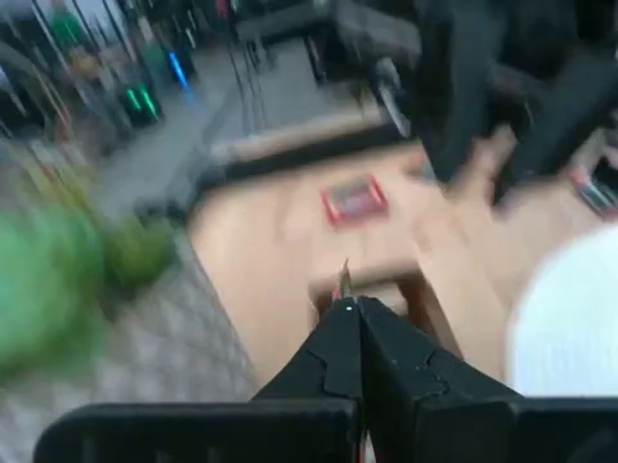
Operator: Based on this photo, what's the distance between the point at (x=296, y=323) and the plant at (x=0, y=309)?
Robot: 0.7 feet
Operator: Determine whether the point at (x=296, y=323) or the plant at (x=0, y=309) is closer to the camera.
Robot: The plant at (x=0, y=309)
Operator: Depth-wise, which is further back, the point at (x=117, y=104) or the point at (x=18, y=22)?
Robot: The point at (x=117, y=104)
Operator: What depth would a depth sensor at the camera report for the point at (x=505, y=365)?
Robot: 0.8 feet
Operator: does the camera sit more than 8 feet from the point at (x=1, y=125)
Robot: Yes
